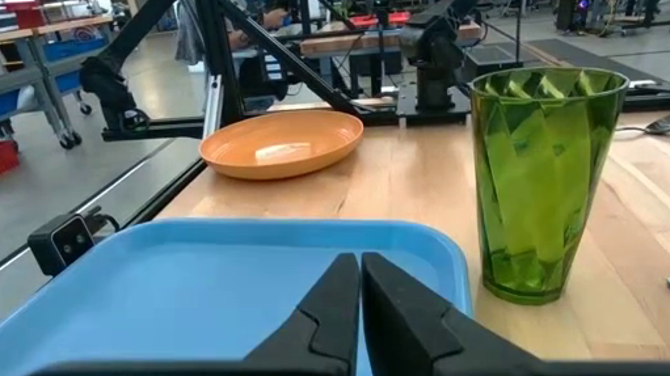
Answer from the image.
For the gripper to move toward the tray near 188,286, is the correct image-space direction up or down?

Down.

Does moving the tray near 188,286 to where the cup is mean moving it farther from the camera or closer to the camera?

Closer.

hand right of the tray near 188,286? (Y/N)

Y.

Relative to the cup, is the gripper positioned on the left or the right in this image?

Left.

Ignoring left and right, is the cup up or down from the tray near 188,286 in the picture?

Up.

